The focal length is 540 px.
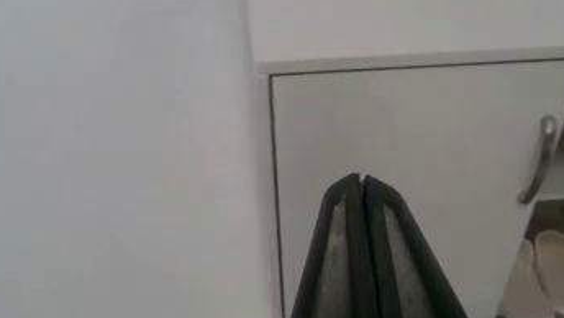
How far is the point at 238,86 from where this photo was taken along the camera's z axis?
0.70m

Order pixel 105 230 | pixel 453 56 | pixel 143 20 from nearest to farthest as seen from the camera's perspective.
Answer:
pixel 453 56
pixel 143 20
pixel 105 230

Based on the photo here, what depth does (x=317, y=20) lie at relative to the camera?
422 mm

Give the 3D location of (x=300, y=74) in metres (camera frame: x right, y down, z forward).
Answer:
(0.013, -0.056, 0.367)

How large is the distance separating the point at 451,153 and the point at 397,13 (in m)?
0.12

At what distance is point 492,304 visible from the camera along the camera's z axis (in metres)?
0.57

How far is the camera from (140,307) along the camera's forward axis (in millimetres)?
926

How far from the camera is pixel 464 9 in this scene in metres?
0.45

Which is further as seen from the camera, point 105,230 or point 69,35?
point 105,230

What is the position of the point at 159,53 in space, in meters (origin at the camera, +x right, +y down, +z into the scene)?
(-0.144, -0.124, 0.668)

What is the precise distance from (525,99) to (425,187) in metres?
0.10

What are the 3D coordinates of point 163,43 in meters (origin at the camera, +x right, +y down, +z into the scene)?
(-0.138, -0.135, 0.662)

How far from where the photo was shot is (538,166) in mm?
444

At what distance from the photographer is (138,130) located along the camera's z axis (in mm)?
725

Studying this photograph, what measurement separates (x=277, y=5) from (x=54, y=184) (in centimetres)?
46.6

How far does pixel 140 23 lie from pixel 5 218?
364mm

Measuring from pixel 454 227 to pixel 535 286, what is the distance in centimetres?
33.6

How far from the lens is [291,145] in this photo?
0.40 m

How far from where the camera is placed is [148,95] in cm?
69.9

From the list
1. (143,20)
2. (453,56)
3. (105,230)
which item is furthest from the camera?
(105,230)

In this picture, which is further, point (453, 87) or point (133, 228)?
point (133, 228)

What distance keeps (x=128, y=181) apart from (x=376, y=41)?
487 mm
